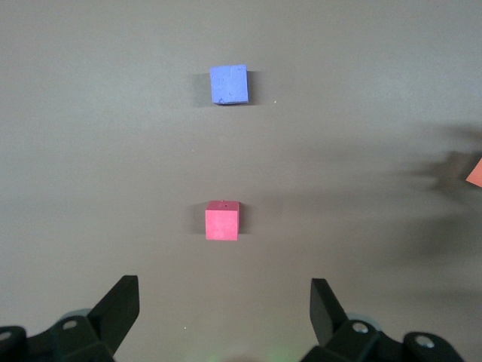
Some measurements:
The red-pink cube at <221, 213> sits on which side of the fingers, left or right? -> I'm going with left.
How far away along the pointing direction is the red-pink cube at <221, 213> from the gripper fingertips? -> 37.4cm from the fingertips.
